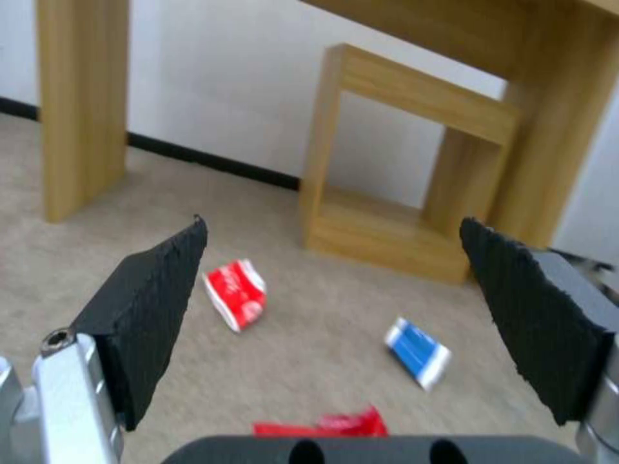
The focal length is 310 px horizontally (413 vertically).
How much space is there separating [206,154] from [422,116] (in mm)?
889

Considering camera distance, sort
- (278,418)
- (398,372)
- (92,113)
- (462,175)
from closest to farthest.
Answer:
1. (278,418)
2. (398,372)
3. (92,113)
4. (462,175)

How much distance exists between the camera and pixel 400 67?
0.892 meters

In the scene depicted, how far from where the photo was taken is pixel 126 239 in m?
0.784

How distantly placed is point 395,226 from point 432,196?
0.284 meters

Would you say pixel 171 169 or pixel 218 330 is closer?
pixel 218 330

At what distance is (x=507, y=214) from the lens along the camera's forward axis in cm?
101.9

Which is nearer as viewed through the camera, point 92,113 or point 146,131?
point 92,113

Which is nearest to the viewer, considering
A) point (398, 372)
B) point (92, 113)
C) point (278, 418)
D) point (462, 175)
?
point (278, 418)

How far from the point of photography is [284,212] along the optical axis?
119.2cm

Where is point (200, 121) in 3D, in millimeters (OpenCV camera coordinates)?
(-466, -335, 1325)

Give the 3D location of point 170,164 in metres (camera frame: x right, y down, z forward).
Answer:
(-0.567, -0.189, 1.265)

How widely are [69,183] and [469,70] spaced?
1.513 m

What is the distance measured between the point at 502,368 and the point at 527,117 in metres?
0.614

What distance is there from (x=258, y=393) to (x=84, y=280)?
1.334 feet

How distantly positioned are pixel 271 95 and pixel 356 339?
0.909 meters

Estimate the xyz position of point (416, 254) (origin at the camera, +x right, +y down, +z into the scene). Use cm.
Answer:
(34.9, 6.7, 104.4)

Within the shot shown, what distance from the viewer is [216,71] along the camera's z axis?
4.205ft

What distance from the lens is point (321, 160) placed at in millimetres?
941

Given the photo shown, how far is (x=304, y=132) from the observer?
4.543 ft

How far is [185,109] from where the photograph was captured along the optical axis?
130.6 cm

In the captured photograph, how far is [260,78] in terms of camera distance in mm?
1308

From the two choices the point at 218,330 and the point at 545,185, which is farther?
the point at 545,185
